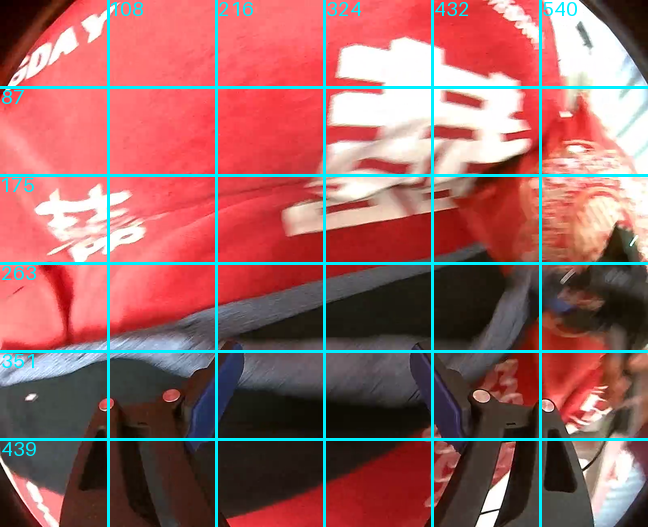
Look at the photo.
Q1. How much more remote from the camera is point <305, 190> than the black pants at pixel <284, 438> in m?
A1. 0.092 m.

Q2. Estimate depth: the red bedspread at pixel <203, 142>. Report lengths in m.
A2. Somewhere near 0.177 m.

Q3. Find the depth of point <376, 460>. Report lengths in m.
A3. Roughly 0.205 m from the viewpoint.

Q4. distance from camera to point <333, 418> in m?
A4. Roughly 0.212 m.

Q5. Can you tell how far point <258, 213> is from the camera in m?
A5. Looks like 0.267 m.

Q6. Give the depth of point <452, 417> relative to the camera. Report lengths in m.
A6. I'd say 0.069 m.

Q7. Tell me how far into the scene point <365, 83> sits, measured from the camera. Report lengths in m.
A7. 0.181 m from the camera.

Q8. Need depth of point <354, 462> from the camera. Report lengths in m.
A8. That's 0.199 m.

